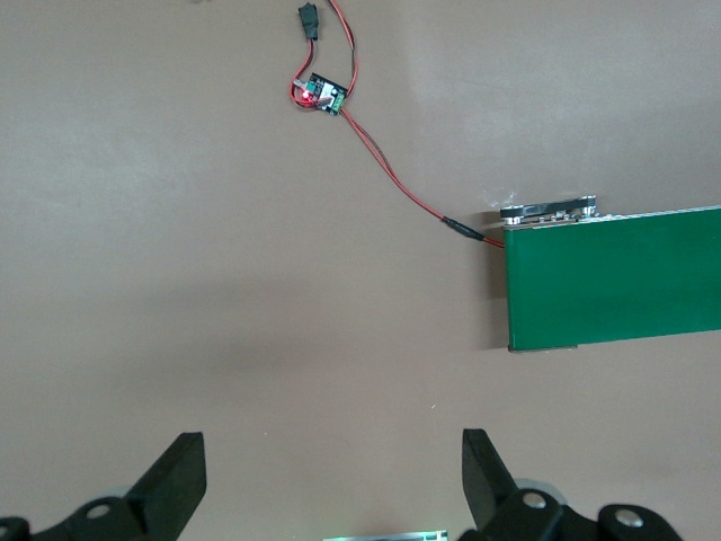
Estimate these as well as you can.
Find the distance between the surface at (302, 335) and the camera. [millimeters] 610
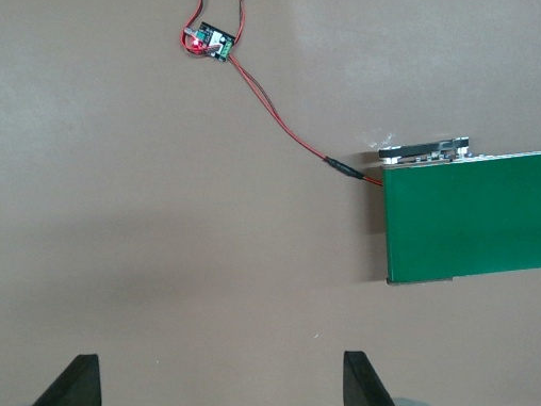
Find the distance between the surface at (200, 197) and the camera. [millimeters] 586
